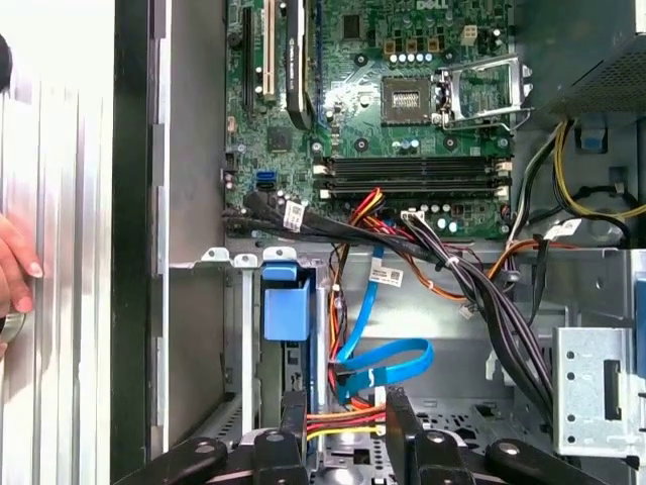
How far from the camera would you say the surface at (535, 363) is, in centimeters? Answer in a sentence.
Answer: The distance between the lens and the surface at (535, 363) is 23.2 cm.
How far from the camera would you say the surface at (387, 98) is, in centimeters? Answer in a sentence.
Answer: The distance between the lens and the surface at (387, 98) is 34.1 cm.
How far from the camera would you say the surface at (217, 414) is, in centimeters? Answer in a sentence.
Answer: The distance between the lens and the surface at (217, 414) is 31.1 cm.
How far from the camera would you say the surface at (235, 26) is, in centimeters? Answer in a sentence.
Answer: The distance between the lens and the surface at (235, 26) is 35.4 cm.
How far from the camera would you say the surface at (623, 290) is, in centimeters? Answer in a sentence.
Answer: The distance between the lens and the surface at (623, 290) is 19.3 cm.
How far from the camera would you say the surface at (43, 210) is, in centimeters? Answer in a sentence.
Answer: The distance between the lens and the surface at (43, 210) is 38.8 cm.
